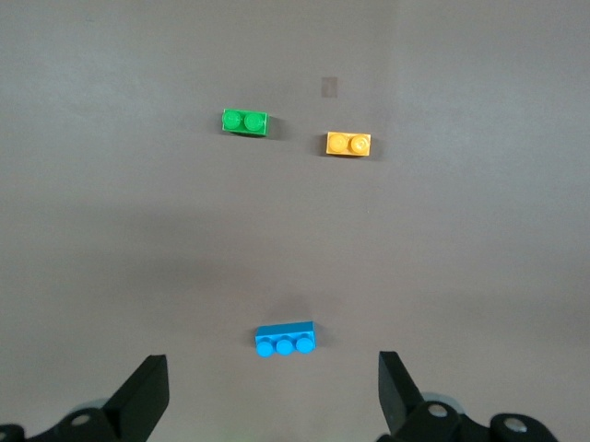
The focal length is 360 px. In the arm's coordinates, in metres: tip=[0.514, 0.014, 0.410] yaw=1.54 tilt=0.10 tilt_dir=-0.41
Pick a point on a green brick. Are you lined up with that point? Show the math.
Green brick: at (236, 120)
Going straight down, the gripper lands at: (301, 216)
Offset right in the picture ≈ -0.090 m
Offset up in the picture ≈ 0.145 m
Picture right, in the arm's axes = (cos(yaw), sin(yaw)) = (cos(1.54), sin(1.54)) = (0.031, 1.000)
Picture up, in the arm's axes = (-sin(yaw), cos(yaw)) = (-1.000, 0.031)
Move = offset right × picture right + offset up × picture up = -0.090 × (0.031, 1.000) + 0.145 × (-1.000, 0.031) = (-0.148, -0.086) m
Goal = tip + move = (0.514, 0.014) + (-0.148, -0.086) = (0.366, -0.072) m
Length of the move = √((-0.148)² + (-0.086)²) = 0.171 m
Lined up (within 0.02 m)? 0.171 ≥ 0.02, so no
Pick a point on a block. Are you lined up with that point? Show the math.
Block: at (281, 338)
Going straight down, the gripper lands at: (301, 216)
Offset right in the picture ≈ -0.033 m
Offset up in the picture ≈ -0.190 m
Picture right, in the arm's axes = (cos(yaw), sin(yaw)) = (cos(1.54), sin(1.54)) = (0.031, 1.000)
Picture up, in the arm's axes = (-sin(yaw), cos(yaw)) = (-1.000, 0.031)
Move = offset right × picture right + offset up × picture up = -0.033 × (0.031, 1.000) + (-0.190) × (-1.000, 0.031) = (0.189, -0.039) m
Goal = tip + move = (0.514, 0.014) + (0.189, -0.039) = (0.703, -0.025) m
Length of the move = √(0.189² + (-0.039)²) = 0.193 m
Lined up (within 0.02 m)? 0.193 ≥ 0.02, so no
